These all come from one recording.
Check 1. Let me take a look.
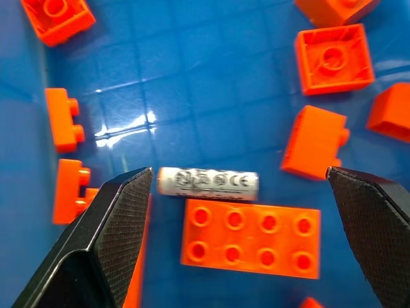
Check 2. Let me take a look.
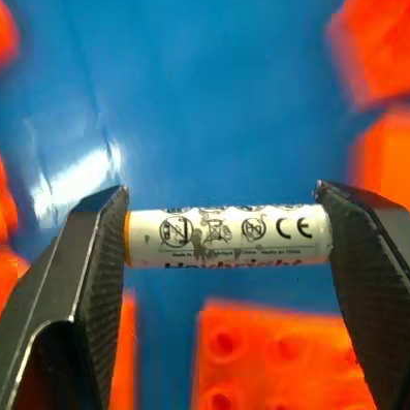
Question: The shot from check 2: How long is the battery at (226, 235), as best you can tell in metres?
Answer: 0.047 m

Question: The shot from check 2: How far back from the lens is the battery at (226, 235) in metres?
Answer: 0.094 m

